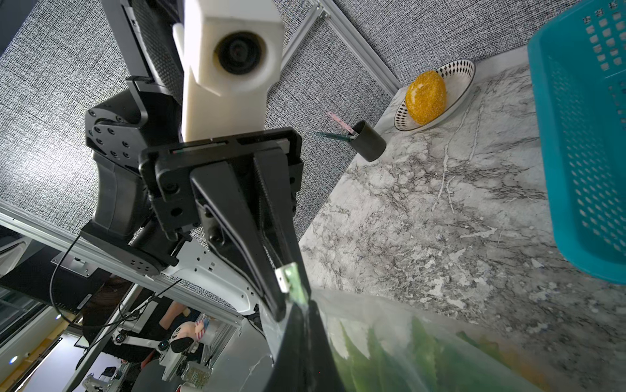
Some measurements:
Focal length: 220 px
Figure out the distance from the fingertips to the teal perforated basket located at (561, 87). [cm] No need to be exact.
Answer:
41 centimetres
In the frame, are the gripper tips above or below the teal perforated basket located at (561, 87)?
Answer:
below
